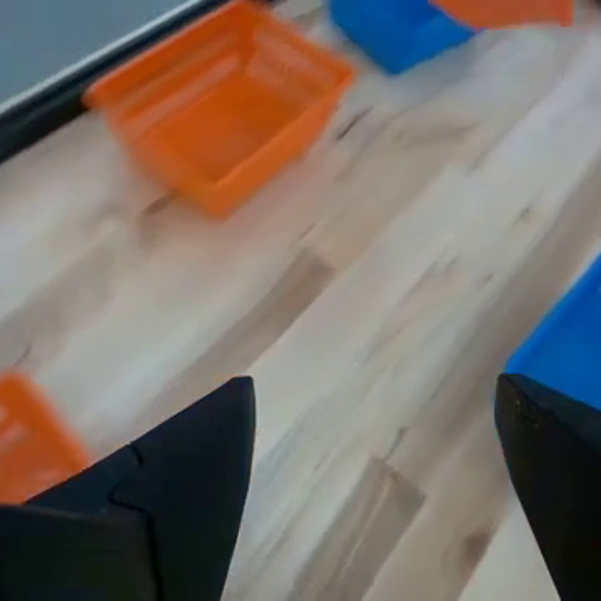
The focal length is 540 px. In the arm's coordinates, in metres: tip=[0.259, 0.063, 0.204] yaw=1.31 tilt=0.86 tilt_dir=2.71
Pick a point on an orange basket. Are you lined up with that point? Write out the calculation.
Orange basket: pixel (217, 102)
Going straight down, the gripper lands at: (268, 524)
Error right in the image ≈ -0.056 m
Error up in the image ≈ 0.298 m
Image right, in the arm's axes = (cos(yaw), sin(yaw)) = (cos(1.31), sin(1.31)) = (0.258, 0.966)
Image up, in the arm's axes = (-sin(yaw), cos(yaw)) = (-0.966, 0.258)
Move = error right × image right + error up × image up = -0.056 × (0.258, 0.966) + 0.298 × (-0.966, 0.258) = (-0.302, 0.023) m
Goal = tip + move = (0.259, 0.063) + (-0.302, 0.023) = (-0.043, 0.086) m
Distance to move = √((-0.302)² + 0.023²) = 0.303 m
Lined up (within 0.02 m)? 0.303 ≥ 0.02, so no
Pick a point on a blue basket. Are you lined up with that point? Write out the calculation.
Blue basket: pixel (399, 30)
Going straight down, the gripper lands at: (268, 524)
Error right in the image ≈ 0.082 m
Error up in the image ≈ 0.370 m
Image right, in the arm's axes = (cos(yaw), sin(yaw)) = (cos(1.31), sin(1.31)) = (0.258, 0.966)
Image up, in the arm's axes = (-sin(yaw), cos(yaw)) = (-0.966, 0.258)
Move = error right × image right + error up × image up = 0.082 × (0.258, 0.966) + 0.370 × (-0.966, 0.258) = (-0.336, 0.175) m
Goal = tip + move = (0.259, 0.063) + (-0.336, 0.175) = (-0.077, 0.238) m
Distance to move = √((-0.336)² + 0.175²) = 0.379 m
Lined up (within 0.02 m)? 0.379 ≥ 0.02, so no
